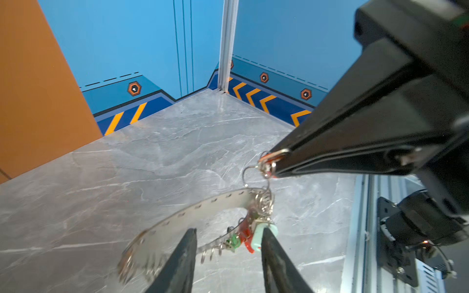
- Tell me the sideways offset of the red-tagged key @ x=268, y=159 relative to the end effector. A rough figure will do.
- 3 centimeters to the right
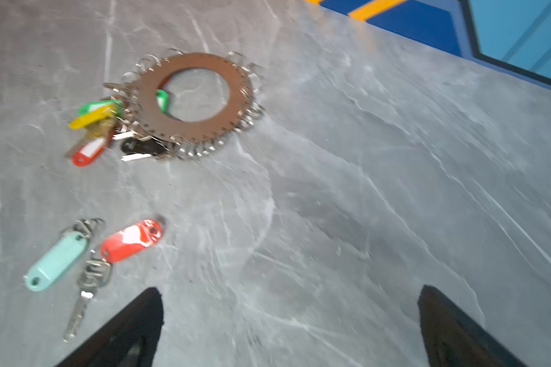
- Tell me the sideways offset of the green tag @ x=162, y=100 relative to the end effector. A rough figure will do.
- 15 centimeters to the left
